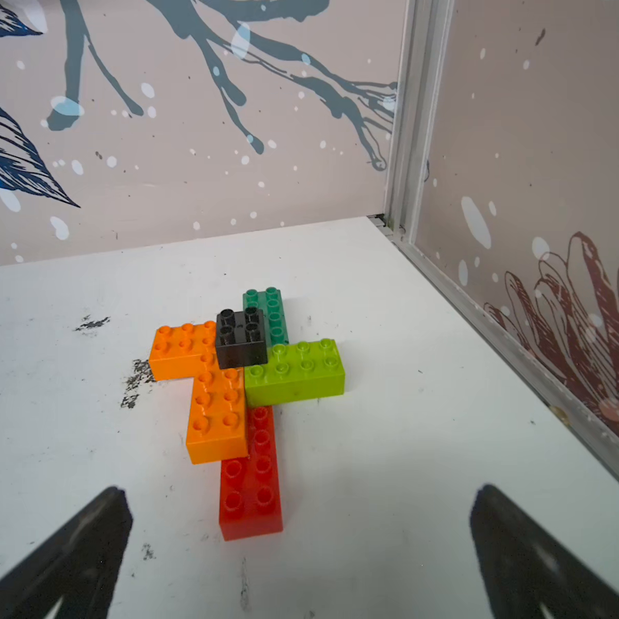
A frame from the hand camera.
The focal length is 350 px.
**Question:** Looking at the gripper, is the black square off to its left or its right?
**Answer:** Left

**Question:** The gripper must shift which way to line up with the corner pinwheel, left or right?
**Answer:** Left

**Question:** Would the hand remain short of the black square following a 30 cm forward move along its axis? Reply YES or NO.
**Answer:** NO

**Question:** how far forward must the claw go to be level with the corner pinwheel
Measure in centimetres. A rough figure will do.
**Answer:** About 9 cm

